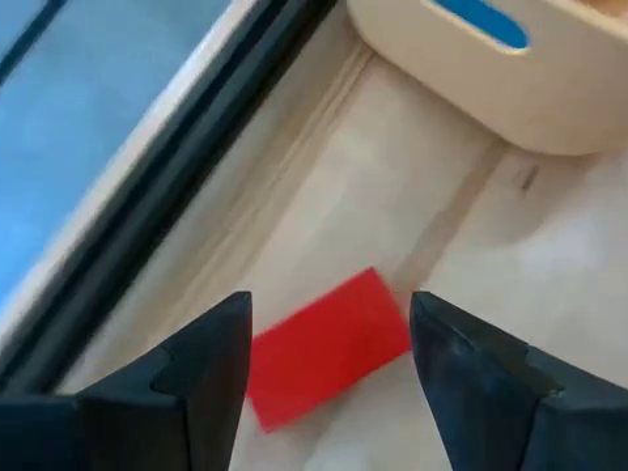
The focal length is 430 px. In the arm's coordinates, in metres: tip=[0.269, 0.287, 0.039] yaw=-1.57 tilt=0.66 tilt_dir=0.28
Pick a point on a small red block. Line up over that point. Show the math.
Small red block: at (326, 347)
Where the gripper would land: (350, 324)
Error right in the picture ≈ -0.008 m
Error up in the picture ≈ -0.007 m
Picture right, in the arm's axes = (cos(yaw), sin(yaw)) = (cos(-1.57), sin(-1.57)) = (0.001, -1.000)
Picture up, in the arm's axes = (-sin(yaw), cos(yaw)) = (1.000, 0.001)
Move = error right × picture right + error up × picture up = -0.008 × (0.001, -1.000) + (-0.007) × (1.000, 0.001) = (-0.007, 0.008) m
Goal = tip + move = (0.269, 0.287) + (-0.007, 0.008) = (0.262, 0.295) m
Length of the move = √((-0.007)² + 0.008²) = 0.011 m
Lined up already (within 0.02 m)? 0.011 < 0.02, so yes
